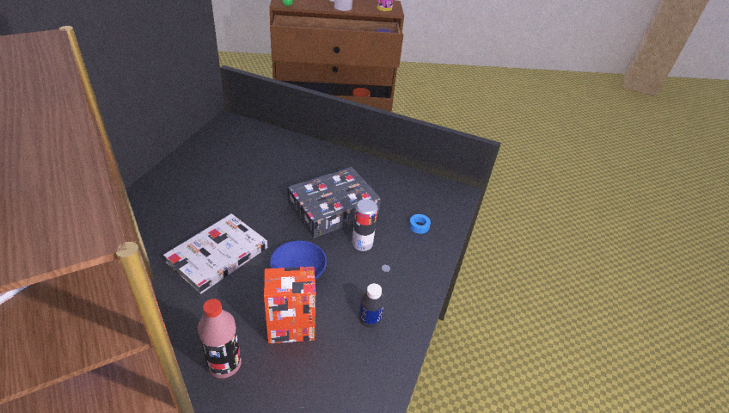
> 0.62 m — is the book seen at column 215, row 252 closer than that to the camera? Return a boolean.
False
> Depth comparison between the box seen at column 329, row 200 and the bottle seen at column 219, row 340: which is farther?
box
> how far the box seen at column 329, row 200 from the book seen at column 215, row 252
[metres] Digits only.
0.31
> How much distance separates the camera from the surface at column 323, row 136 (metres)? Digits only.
1.60
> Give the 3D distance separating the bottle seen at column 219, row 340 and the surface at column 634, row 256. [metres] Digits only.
2.11
